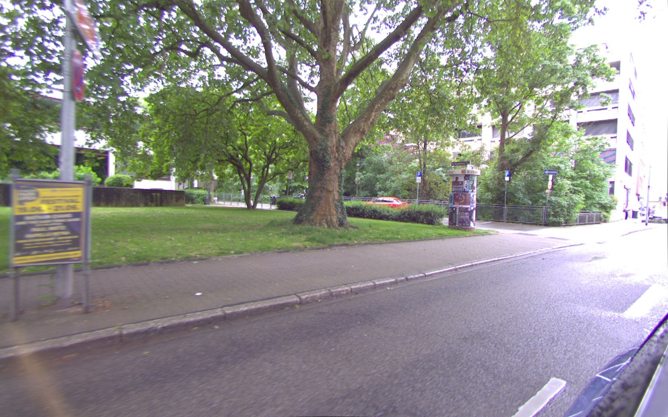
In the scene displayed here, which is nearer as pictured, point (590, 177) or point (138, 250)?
point (138, 250)

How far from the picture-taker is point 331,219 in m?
11.9

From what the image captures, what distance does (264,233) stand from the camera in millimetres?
10337

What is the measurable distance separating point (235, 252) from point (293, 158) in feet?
74.0

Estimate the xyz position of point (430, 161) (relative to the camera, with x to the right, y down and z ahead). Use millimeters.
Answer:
(9893, -4071, 33773)

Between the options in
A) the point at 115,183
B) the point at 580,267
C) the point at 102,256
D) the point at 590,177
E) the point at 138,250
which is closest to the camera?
the point at 102,256

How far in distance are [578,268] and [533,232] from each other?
10489 mm

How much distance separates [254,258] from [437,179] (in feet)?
93.2

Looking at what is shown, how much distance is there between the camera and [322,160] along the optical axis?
11.7m

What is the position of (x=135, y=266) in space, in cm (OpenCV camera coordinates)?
(-363, 111, 644)

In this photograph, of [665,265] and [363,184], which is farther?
[363,184]

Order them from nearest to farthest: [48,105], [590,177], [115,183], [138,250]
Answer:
[138,250], [48,105], [115,183], [590,177]

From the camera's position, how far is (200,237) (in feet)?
30.7

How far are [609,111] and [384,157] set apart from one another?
992 inches

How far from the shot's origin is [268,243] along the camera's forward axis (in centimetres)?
895

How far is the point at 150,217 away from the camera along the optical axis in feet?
48.1

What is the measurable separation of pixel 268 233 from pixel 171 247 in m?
3.12

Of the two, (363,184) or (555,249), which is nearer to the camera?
(555,249)

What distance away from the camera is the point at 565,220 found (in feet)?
71.7

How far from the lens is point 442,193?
99.9 feet

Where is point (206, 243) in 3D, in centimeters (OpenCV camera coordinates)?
(-301, 92, 843)

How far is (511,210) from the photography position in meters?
25.7

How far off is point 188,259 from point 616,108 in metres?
46.3
